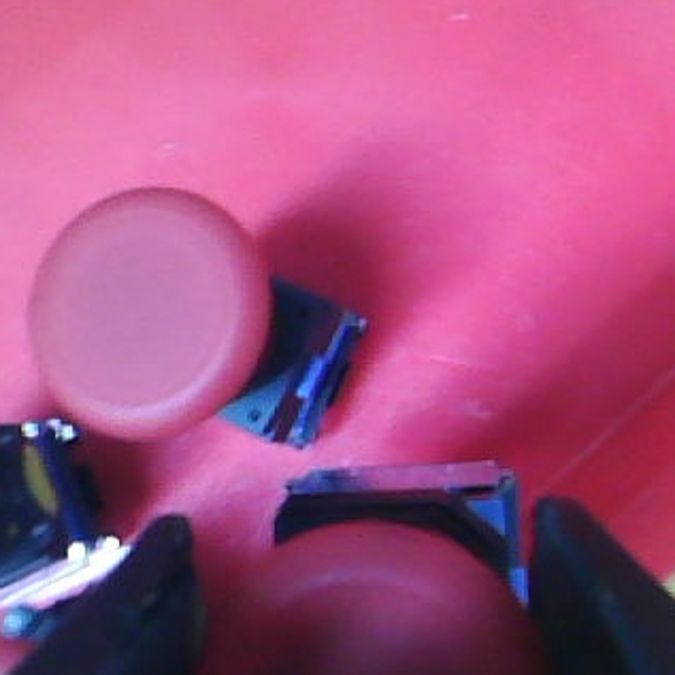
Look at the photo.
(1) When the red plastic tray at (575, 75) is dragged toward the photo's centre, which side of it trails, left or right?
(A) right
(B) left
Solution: (A)
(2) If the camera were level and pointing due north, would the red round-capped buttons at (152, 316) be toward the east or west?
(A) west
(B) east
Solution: (A)
